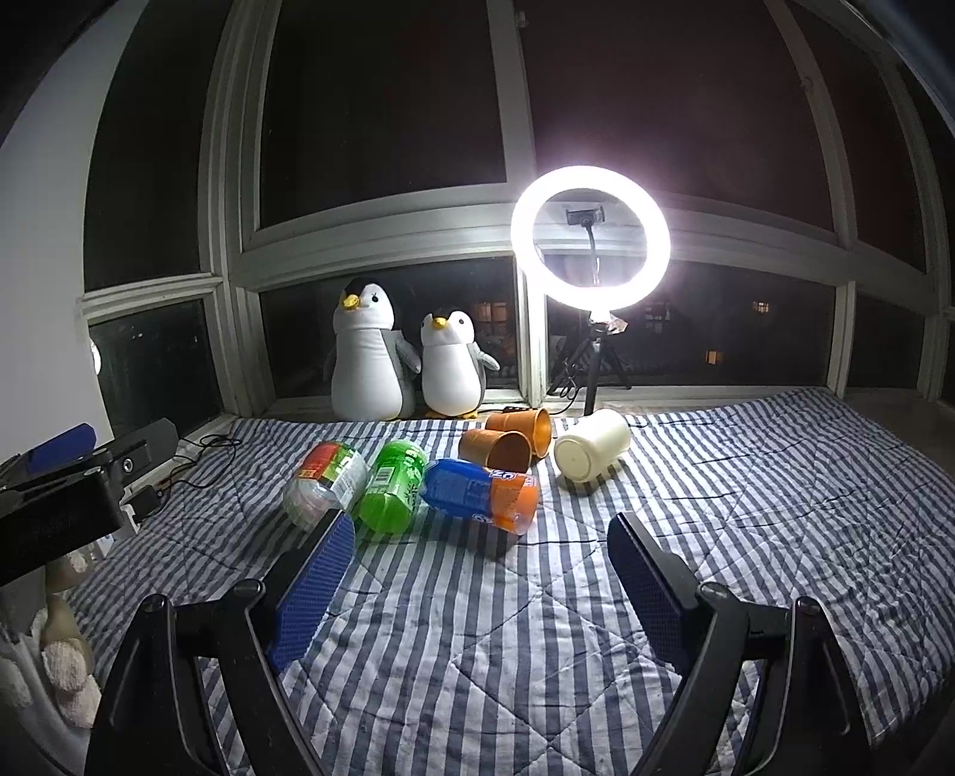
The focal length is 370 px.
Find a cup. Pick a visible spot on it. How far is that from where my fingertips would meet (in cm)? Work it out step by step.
Where the fingertips would meet: pixel (482, 514), depth ~ 12.9 cm
Cup: pixel (505, 451), depth ~ 48.8 cm
Ahead = object depth - fingertip depth = 48.8 - 12.9 = 35.9 cm
Right of the fingertips ~ 3.4 cm
Down from the fingertips ~ 1.5 cm
Total distance = sqrt(ahead**2 + right**2 + down**2) = sqrt(35.9**2 + 3.4**2 + 1.5**2) = 36.1 cm
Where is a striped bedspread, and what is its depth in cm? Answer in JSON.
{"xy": [469, 647], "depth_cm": 25.6}
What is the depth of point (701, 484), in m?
0.437
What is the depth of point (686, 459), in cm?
49.8
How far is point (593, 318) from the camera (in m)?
0.667
